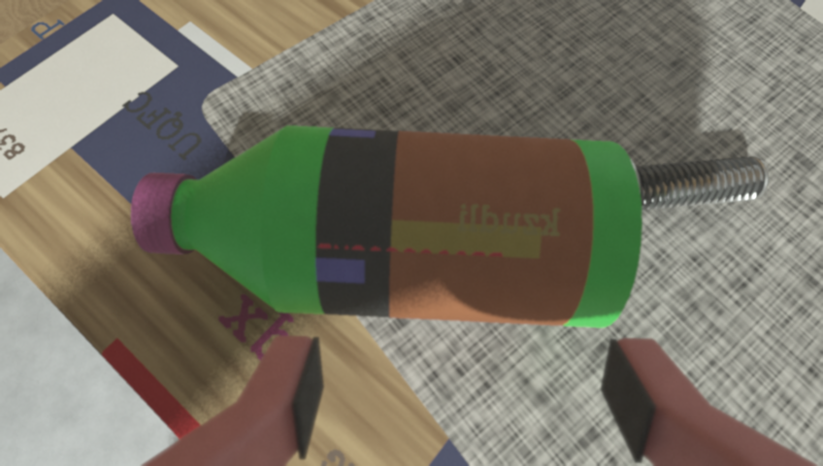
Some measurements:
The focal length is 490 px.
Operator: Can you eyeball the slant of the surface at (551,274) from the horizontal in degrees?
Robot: 44 degrees
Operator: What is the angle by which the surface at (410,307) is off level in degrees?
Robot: 76 degrees
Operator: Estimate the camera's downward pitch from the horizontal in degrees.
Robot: 68 degrees
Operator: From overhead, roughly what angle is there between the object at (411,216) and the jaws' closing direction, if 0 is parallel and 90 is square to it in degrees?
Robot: 2 degrees
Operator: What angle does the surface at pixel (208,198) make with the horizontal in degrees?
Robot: 33 degrees
